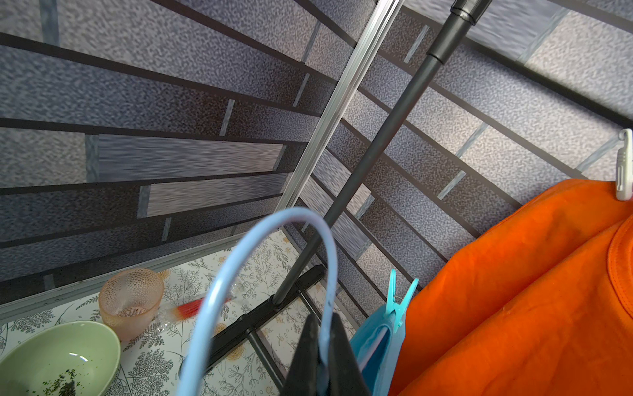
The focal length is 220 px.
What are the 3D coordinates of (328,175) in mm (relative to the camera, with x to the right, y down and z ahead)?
(26, -57, 649)

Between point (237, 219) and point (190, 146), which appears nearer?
point (190, 146)

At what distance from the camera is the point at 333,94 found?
567mm

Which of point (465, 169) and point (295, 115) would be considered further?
point (295, 115)

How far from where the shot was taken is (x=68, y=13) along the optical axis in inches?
8.60

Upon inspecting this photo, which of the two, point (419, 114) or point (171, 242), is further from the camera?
point (171, 242)

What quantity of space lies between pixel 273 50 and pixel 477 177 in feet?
1.454

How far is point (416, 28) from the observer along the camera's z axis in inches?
18.35

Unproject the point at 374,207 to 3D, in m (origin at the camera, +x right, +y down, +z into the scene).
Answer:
(0.140, 0.026, 0.577)

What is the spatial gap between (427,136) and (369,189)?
177 millimetres

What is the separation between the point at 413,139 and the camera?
0.499m

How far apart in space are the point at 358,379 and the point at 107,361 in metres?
0.442

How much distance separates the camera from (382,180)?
0.555 metres

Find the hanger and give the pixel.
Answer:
(299, 213)

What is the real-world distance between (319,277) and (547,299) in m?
0.474

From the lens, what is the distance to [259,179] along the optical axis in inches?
23.47

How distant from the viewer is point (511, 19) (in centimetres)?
38.2

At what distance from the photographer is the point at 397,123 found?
286mm
